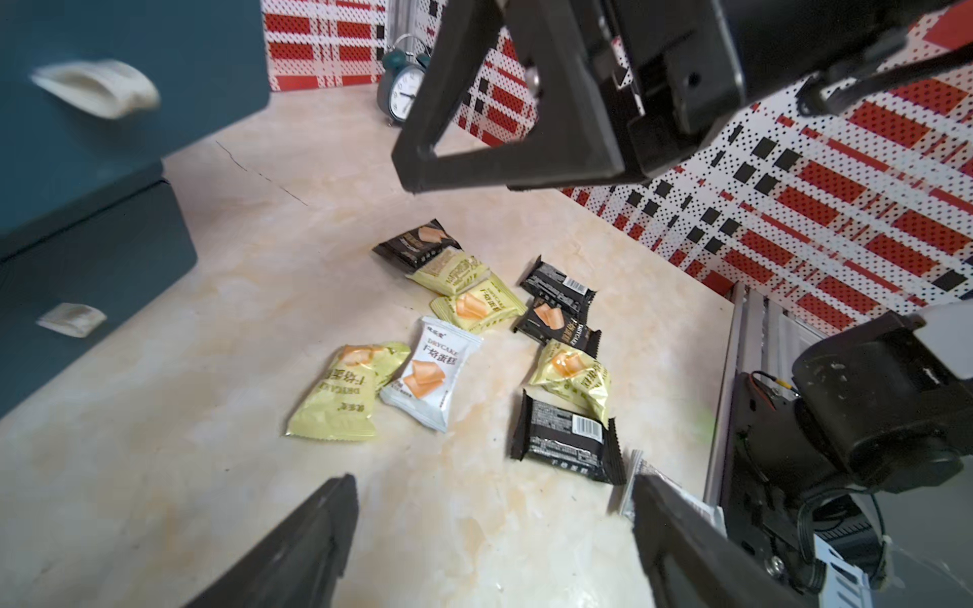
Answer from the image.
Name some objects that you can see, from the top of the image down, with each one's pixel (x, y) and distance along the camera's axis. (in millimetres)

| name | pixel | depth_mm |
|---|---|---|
| alarm clock | [400, 83] | 509 |
| black snack packet | [410, 250] | 346 |
| yellow snack packet | [453, 270] | 327 |
| black snack packet | [544, 281] | 380 |
| yellow snack packet | [491, 302] | 337 |
| black snack packet | [543, 323] | 336 |
| yellow snack packet | [565, 371] | 295 |
| white snack packet | [423, 389] | 252 |
| yellow snack packet | [340, 407] | 224 |
| black snack packet | [566, 440] | 264 |

